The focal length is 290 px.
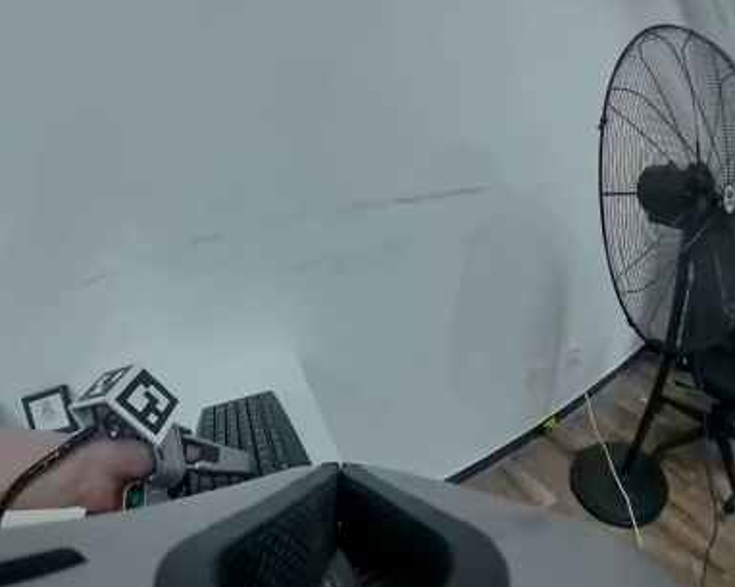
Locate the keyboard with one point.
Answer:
(251,428)

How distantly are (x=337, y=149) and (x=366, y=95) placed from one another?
0.501 feet

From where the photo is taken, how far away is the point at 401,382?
81.1cm

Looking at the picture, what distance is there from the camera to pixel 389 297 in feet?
2.44

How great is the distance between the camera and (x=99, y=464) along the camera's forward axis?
167 millimetres

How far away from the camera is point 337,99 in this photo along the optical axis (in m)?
0.60

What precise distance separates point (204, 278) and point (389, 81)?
62.2cm

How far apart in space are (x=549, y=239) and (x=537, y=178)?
0.21m

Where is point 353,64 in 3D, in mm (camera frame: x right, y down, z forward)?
(-23, -530, 594)

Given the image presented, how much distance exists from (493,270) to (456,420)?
521mm

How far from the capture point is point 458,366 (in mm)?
888

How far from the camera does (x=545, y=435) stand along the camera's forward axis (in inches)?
47.63

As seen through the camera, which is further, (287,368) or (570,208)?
(570,208)

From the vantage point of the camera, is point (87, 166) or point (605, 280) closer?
point (87, 166)

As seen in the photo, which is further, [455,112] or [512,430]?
[512,430]

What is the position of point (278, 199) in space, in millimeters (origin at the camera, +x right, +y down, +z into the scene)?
(-186, -204, 594)

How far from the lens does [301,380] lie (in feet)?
1.92

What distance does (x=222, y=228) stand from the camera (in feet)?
1.83
